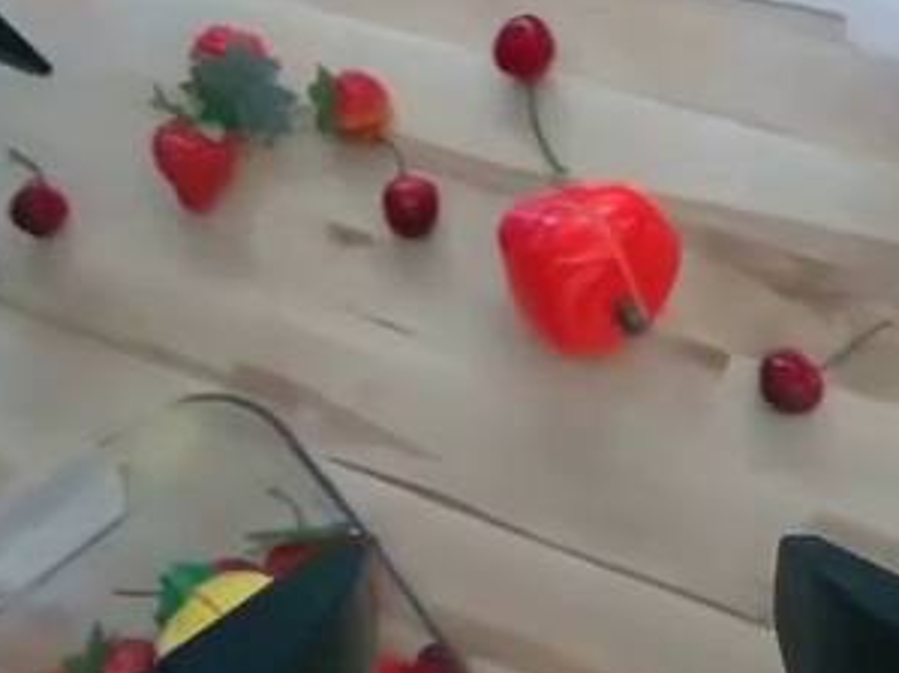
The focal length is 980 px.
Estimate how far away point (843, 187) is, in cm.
36.3
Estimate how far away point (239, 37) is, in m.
0.381
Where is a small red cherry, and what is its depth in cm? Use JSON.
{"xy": [410, 202], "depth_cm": 36.5}
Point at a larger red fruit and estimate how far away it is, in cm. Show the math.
Position in the image: (590, 244)
Opposite edges: (512, 293), (678, 238)
Size in pixels = sqrt((678 - 512)**2 + (293 - 238)**2) = 175 px
Actual size ~ 5.8 cm
Distance from the camera = focal length * actual size / size in pixels = 980 * 5.8 / 175 = 32.5 cm
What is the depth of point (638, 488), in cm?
34.5
